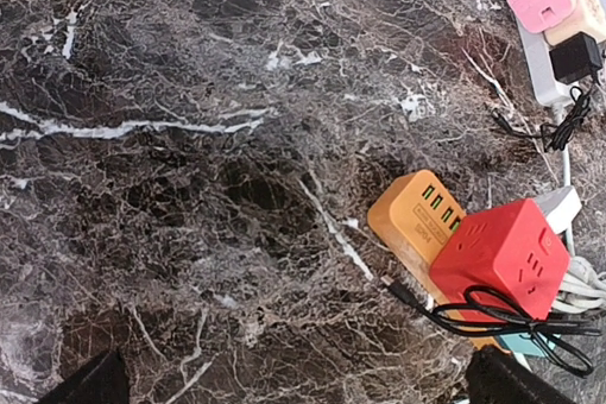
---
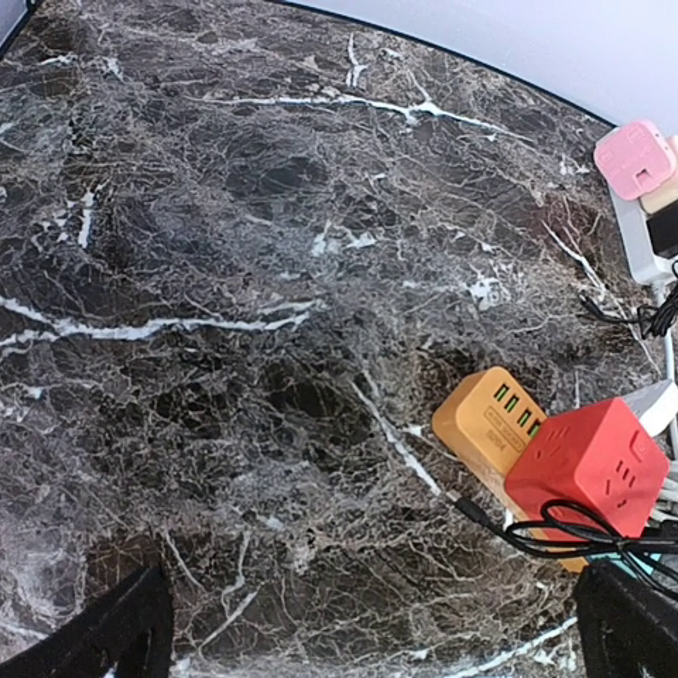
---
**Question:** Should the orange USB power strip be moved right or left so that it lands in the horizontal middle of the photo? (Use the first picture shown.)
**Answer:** Left.

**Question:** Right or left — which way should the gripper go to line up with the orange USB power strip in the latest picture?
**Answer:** Right.

